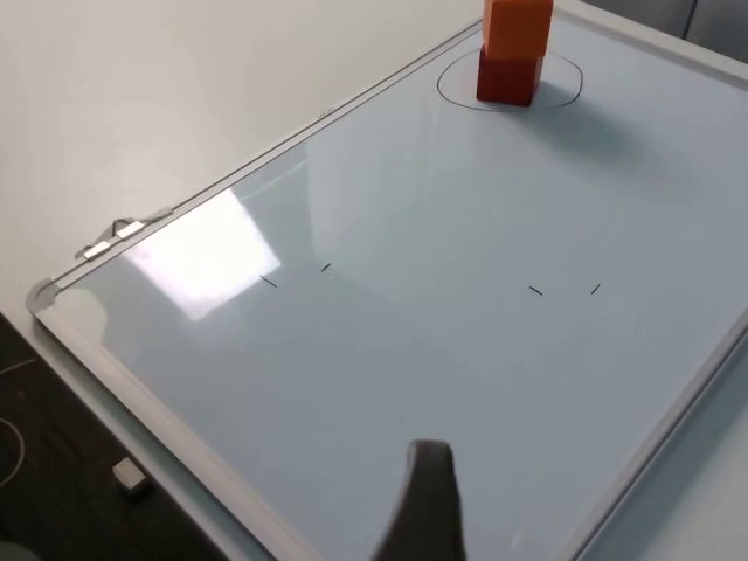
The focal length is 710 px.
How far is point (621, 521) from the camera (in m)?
0.397
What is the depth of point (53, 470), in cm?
123.2
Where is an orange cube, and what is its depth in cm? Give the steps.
Position in the image: (517, 26)
Opposite edges: (483, 29), (548, 29)
Size in pixels = 548 - 483 = 65 px
Physical size: about 5.2 cm
Distance = focal length * physical size / size in pixels = 710 * 5.2 / 65 = 56.8 cm
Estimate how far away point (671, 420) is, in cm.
43.3
